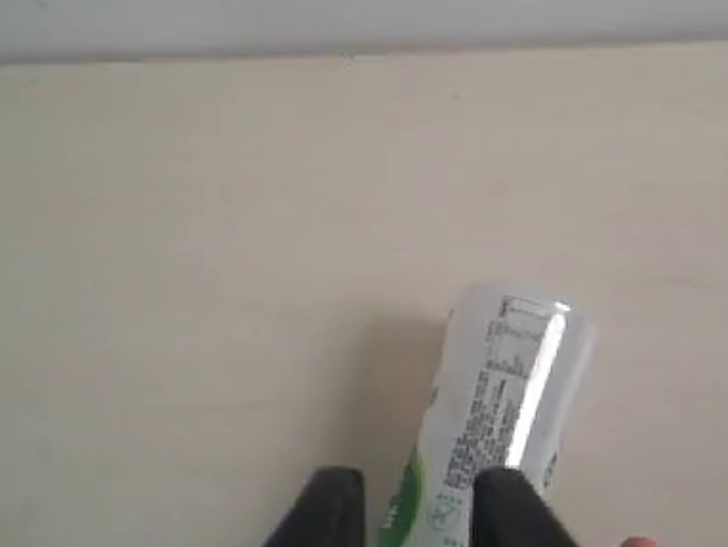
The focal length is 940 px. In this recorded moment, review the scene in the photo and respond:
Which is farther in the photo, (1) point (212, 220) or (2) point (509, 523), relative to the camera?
(1) point (212, 220)

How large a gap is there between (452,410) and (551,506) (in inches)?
2.83

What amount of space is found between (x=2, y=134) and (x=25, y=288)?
0.343ft

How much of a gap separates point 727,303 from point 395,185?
0.572 feet

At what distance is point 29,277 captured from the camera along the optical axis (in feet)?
1.66

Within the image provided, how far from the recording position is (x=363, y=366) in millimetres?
449

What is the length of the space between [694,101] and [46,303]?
0.35m

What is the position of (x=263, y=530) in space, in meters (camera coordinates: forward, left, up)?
(0.424, 0.044, -0.115)

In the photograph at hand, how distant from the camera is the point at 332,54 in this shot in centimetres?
53.6

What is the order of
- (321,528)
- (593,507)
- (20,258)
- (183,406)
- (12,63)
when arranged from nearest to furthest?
(321,528) < (593,507) < (183,406) < (20,258) < (12,63)

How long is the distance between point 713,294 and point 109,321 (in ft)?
0.97

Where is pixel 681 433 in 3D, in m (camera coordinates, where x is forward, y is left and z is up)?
(0.408, -0.140, -0.071)

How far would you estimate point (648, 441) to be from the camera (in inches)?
16.10

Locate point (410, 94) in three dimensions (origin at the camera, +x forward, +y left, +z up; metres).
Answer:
(0.515, -0.026, 0.098)

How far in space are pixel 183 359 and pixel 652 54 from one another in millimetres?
293

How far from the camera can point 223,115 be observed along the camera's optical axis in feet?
1.74

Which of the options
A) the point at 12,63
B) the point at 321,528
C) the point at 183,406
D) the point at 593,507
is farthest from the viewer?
the point at 12,63

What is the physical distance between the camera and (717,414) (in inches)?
16.10

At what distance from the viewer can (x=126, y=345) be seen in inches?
18.75

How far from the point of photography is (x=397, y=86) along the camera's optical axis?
51.9 cm

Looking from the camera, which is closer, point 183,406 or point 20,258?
point 183,406

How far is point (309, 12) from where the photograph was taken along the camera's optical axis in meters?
0.50
